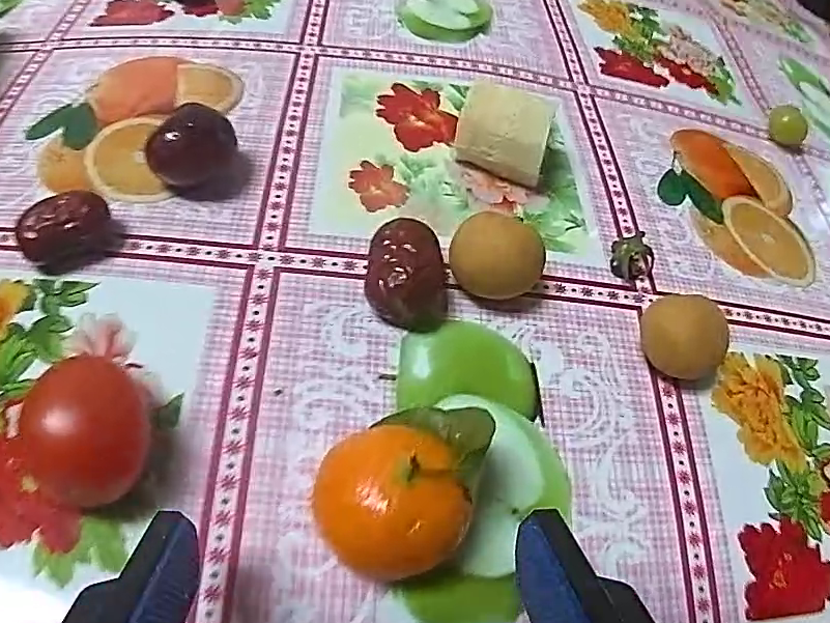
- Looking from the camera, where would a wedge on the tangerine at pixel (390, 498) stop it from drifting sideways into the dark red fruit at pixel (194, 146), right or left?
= left
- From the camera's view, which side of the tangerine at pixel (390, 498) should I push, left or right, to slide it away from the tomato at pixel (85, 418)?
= left
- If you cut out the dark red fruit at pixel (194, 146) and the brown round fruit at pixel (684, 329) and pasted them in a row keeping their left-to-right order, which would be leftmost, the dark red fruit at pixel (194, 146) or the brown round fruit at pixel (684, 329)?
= the dark red fruit
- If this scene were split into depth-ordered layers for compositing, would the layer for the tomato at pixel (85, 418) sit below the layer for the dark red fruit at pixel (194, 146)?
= no
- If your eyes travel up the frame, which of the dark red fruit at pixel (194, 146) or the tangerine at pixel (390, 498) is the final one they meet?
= the dark red fruit
